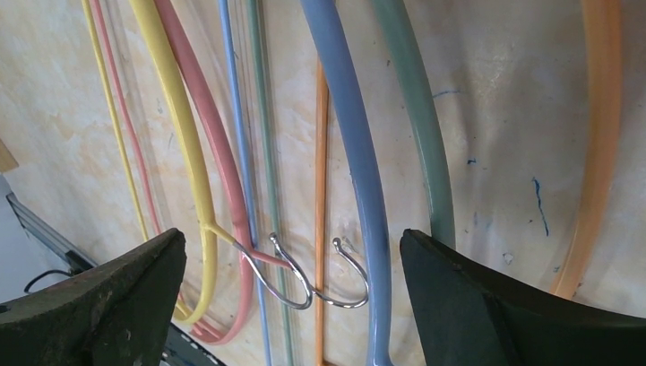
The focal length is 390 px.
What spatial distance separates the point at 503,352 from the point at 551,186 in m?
0.082

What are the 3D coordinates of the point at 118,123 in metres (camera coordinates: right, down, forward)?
(-0.156, -0.045, 0.287)

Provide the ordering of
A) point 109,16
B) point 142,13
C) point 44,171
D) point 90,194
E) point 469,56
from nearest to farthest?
point 469,56
point 142,13
point 109,16
point 90,194
point 44,171

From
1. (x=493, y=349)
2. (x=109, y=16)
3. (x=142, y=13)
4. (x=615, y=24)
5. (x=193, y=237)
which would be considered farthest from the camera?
(x=193, y=237)

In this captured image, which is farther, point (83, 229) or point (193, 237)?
point (83, 229)

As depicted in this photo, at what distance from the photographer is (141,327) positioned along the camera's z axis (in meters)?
0.104

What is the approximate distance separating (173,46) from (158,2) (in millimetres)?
20

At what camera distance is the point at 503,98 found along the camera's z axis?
0.438 ft

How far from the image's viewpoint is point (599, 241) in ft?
0.456

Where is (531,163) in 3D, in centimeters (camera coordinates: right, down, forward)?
(7.3, -0.7, 13.9)

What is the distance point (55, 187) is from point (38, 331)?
20.12 inches

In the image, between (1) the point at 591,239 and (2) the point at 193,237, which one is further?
(2) the point at 193,237

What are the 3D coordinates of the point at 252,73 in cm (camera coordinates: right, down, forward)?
(-3.6, -5.5, 19.3)

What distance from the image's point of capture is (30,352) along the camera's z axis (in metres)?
0.060

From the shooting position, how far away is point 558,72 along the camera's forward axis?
0.121 m

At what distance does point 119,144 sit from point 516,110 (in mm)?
285

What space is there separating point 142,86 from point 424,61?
0.639 feet

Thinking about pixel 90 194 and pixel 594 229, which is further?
pixel 90 194

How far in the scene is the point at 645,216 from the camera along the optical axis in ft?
0.418

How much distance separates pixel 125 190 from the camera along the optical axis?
356 millimetres

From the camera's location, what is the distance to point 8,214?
69.4cm

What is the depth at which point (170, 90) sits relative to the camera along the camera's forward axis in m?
0.188

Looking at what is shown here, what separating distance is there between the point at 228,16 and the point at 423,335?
16.1 cm
